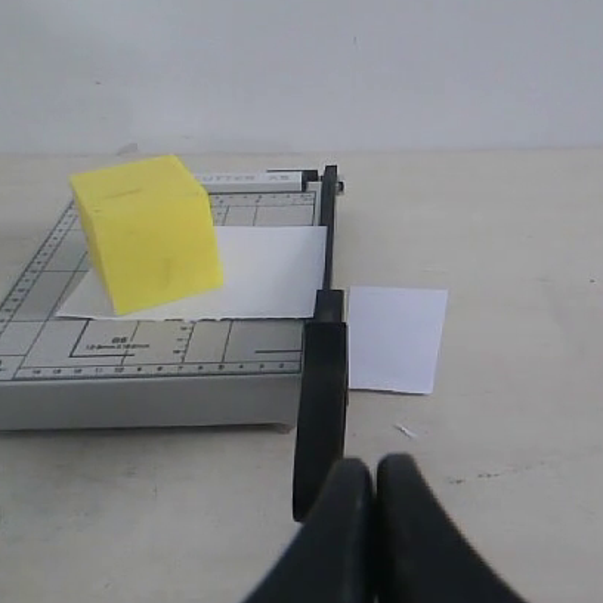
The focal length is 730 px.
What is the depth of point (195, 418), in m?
0.372
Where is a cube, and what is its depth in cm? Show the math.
Location: (145, 215)
Endpoints: (132, 163), (168, 301)
Span in pixels = √((168 - 132)² + (301 - 163)²) = 143 px
Actual span ≈ 8.2 cm
Depth = focal length × actual span / span in pixels = 730 × 8.2 / 143 = 41.9 cm
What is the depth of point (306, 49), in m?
0.631
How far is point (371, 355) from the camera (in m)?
0.430
